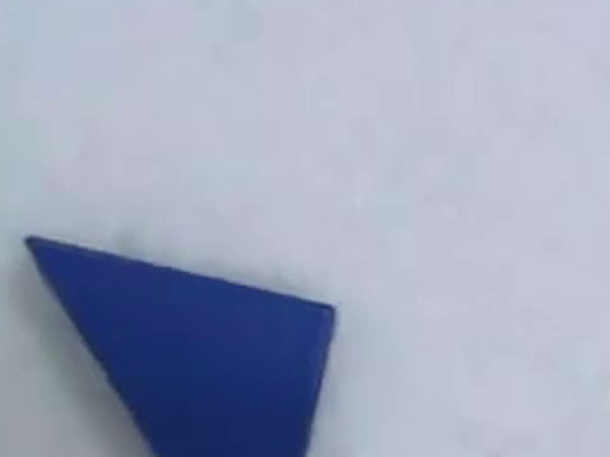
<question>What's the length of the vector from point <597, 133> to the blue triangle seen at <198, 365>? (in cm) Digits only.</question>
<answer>7.0</answer>
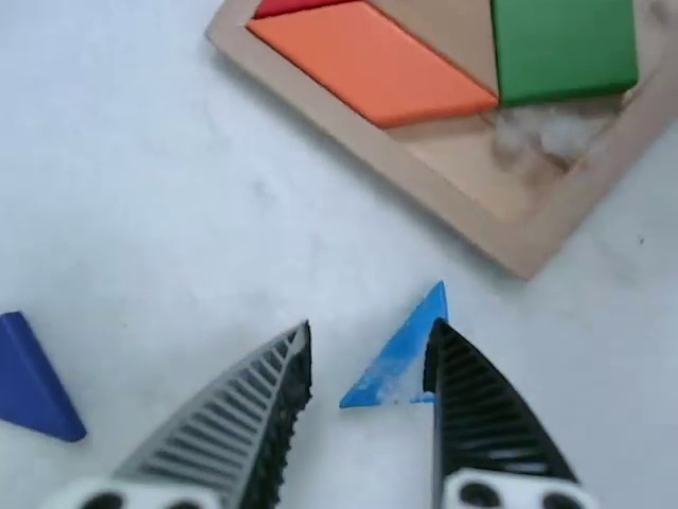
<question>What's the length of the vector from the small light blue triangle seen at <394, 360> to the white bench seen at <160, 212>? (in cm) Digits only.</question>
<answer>8.4</answer>
